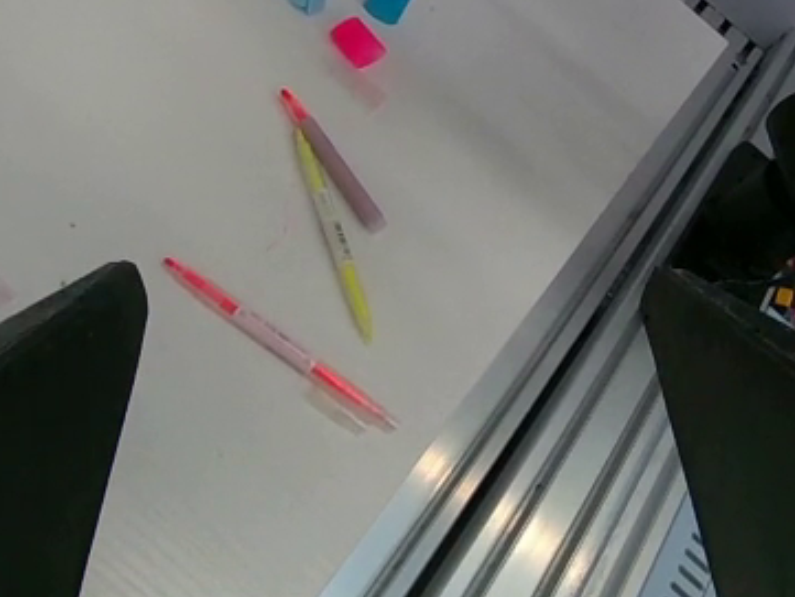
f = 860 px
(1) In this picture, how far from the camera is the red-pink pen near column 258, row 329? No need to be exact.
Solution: approximately 433 millimetres
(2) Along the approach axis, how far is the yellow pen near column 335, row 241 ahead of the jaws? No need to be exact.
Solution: approximately 203 millimetres
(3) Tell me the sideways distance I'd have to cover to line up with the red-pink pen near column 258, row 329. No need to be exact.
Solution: left: 76 millimetres
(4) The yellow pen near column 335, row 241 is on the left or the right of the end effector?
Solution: left
